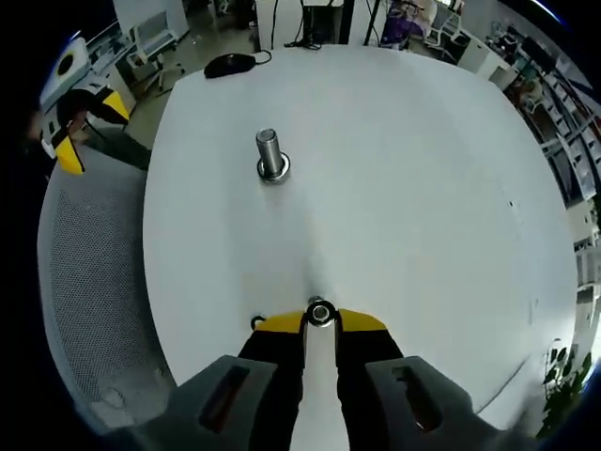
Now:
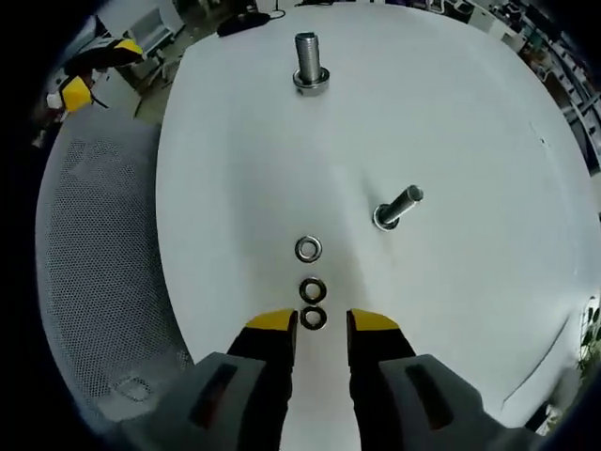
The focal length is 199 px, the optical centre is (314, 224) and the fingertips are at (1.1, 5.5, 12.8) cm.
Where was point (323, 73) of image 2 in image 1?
[285, 162]
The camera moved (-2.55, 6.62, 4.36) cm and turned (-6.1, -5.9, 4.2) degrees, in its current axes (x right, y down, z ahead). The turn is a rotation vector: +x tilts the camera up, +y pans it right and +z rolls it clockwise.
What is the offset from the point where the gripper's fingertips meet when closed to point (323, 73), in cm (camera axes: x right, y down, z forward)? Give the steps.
In image 1: (285, 162)
Lens distortion: too large to triangulate
Estimated depth ≈ 15.4 cm
Right of the camera ≈ 0.8 cm
Down from the camera ≈ -14.8 cm
Offset = (right, down, depth) - fingertips = (0.8, -14.8, 15.4) - (1.1, 5.5, 12.8) = (-0.3, -20.3, 2.6) cm
Between the fingers? no
